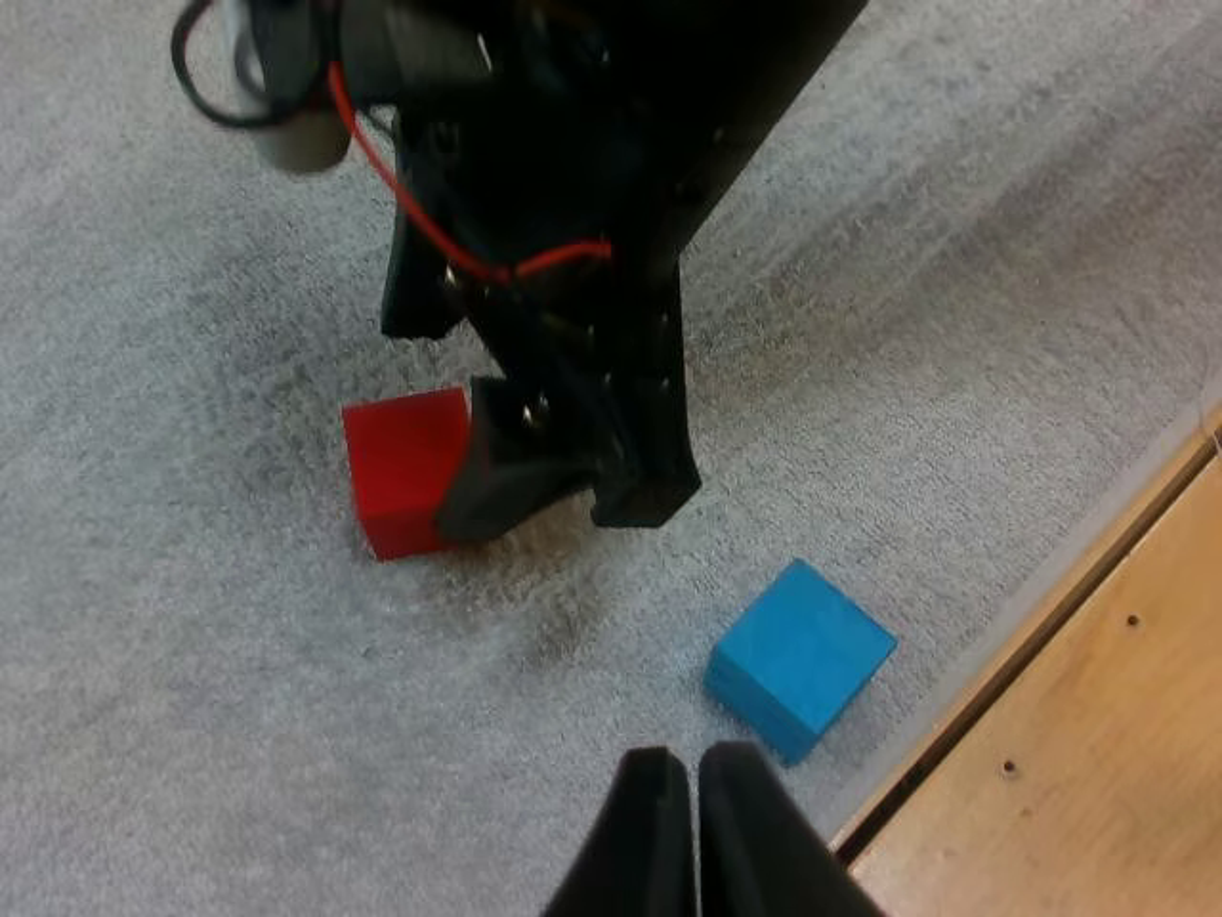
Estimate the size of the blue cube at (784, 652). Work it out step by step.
Actual size: about 3.9 cm
Edges: (742, 615), (847, 706)
Size in the image = sqrt((847 - 742)^2 + (706 - 615)^2) = 139 px
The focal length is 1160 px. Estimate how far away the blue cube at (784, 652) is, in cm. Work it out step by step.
Depth = focal length * actual size / size in the image = 1160 * 3.9 / 139 = 32.5 cm
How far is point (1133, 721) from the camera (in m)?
0.378
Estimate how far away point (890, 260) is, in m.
0.452
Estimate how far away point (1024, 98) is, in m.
0.490
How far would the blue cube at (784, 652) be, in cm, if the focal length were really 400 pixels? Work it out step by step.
Depth = focal length * actual size / size in the image = 400 * 3.9 / 139 = 11.2 cm
